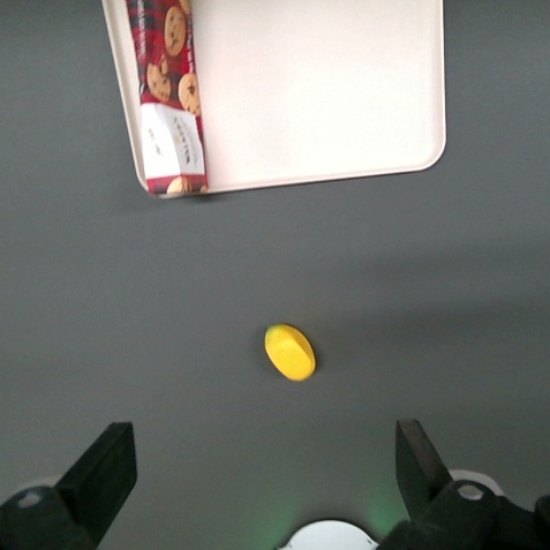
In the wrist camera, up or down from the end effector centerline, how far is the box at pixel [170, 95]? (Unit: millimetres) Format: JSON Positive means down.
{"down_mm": -196}
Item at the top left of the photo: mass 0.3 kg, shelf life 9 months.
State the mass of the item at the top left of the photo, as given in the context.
The item at the top left has a mass of 0.3 kg.
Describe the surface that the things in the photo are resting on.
The things are resting on a plain, dark grey, flat surface.
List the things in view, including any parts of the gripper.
In view are a cream tray, a red plaid packet with cookies pictured on it, a small yellow oval object, and black gripper fingers.
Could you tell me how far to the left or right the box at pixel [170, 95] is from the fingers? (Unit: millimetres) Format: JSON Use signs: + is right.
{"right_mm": -122}
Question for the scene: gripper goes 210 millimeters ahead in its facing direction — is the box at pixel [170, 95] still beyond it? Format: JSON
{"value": true}
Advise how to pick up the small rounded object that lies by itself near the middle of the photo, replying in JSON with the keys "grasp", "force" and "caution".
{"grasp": "close the fingers on opposite sides across its narrower width", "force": "gentle", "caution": "its rounded shape may roll or slip"}
